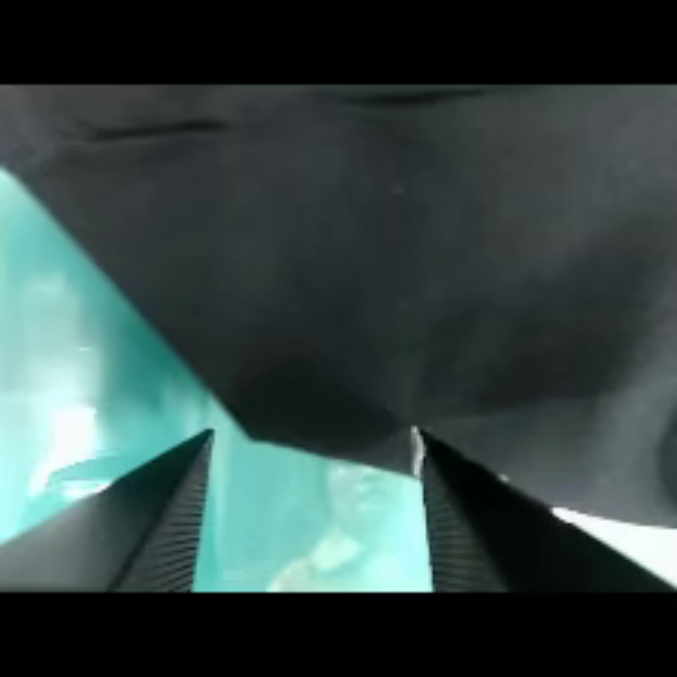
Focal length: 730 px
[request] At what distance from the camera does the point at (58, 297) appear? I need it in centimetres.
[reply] That's 17.3 centimetres.
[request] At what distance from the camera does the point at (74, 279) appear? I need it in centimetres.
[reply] That's 17.1 centimetres.
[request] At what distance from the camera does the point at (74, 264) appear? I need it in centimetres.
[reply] That's 16.9 centimetres.
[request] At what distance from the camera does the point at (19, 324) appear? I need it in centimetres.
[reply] That's 17.5 centimetres.
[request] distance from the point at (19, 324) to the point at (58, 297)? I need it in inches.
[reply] Close to 0.5 inches.
